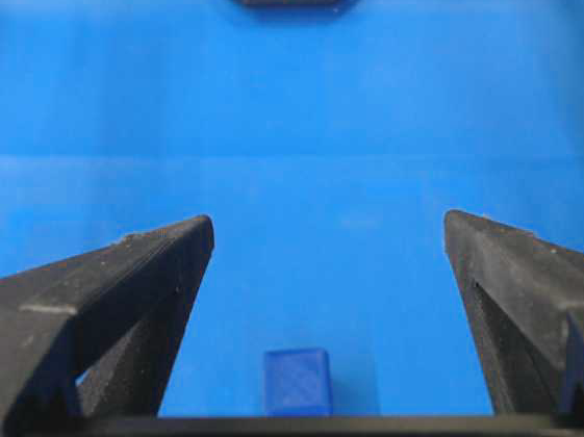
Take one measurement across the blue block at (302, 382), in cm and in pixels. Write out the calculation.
True span ≈ 3.6 cm
Edges: (264, 382), (329, 382)
Span in the image = 329 - 264 = 65 px
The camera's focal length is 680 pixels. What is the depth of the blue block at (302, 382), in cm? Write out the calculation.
Distance = focal length · true span / span in the image = 680 · 3.6 / 65 = 37.7 cm
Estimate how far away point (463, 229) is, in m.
0.142
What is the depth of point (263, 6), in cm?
64.2
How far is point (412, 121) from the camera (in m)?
0.557
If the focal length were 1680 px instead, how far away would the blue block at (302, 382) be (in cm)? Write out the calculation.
Distance = focal length · true span / span in the image = 1680 · 3.6 / 65 = 93.0 cm
